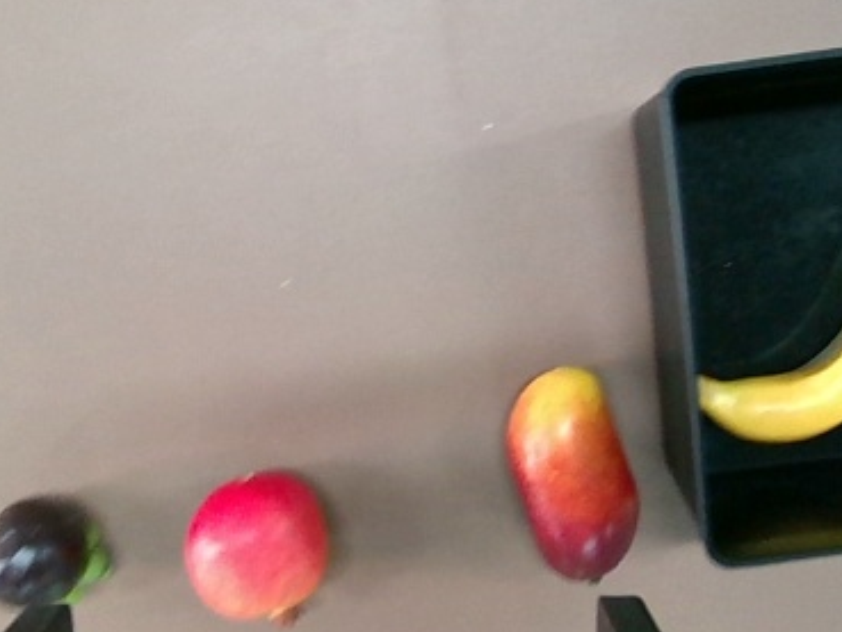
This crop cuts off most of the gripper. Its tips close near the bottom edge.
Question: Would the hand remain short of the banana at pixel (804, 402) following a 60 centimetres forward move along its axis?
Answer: no

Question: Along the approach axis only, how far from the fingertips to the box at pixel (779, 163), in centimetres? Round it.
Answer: 34 centimetres

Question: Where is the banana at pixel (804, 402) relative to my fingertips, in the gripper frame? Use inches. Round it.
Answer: 9 inches to the right, 1 inch down, 12 inches forward

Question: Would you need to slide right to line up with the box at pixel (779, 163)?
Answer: yes

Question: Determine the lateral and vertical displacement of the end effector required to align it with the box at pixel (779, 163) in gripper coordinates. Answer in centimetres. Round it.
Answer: 23 centimetres to the right, 10 centimetres up

